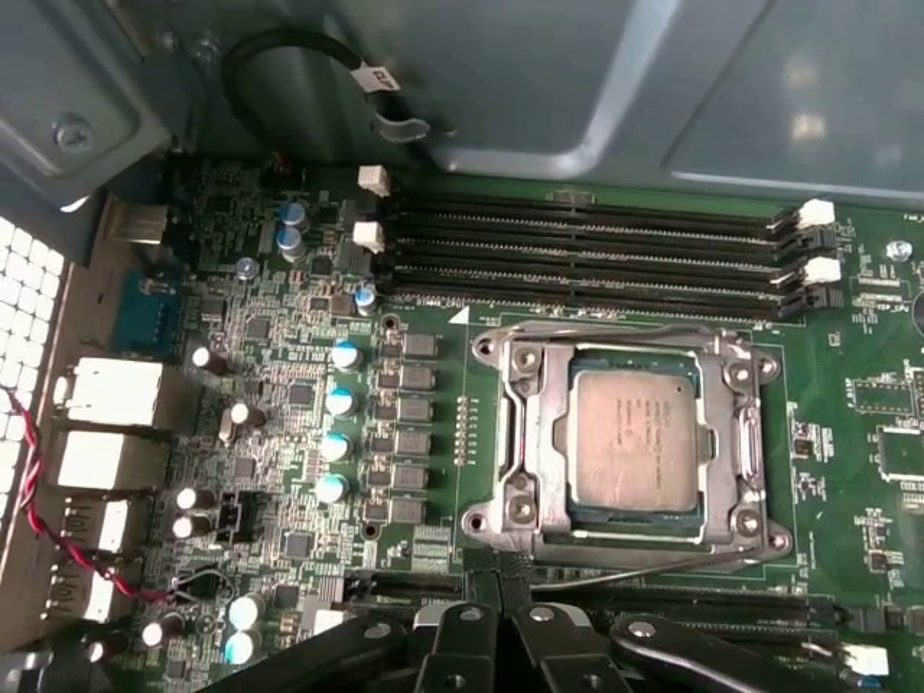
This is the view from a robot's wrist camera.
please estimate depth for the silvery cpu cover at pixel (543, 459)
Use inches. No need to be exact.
7 inches
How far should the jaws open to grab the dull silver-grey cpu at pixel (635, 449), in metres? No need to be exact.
0.04 metres
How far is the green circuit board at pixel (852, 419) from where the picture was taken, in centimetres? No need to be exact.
19 centimetres
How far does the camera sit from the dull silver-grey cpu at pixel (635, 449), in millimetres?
175 millimetres
